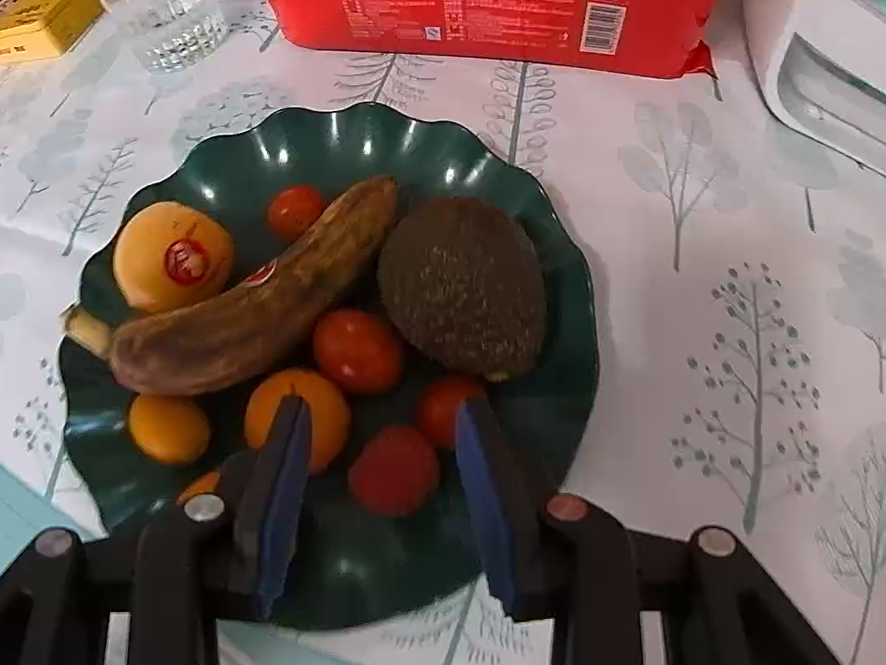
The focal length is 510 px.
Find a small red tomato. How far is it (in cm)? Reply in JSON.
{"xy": [360, 351], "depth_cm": 18.6}
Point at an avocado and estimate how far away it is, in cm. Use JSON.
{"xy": [457, 276], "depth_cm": 17.0}
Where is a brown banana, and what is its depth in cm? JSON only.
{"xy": [201, 348], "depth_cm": 18.1}
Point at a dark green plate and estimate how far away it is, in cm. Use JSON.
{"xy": [360, 567], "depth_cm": 16.9}
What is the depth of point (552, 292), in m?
0.20
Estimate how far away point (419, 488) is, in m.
0.17
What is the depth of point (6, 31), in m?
0.38
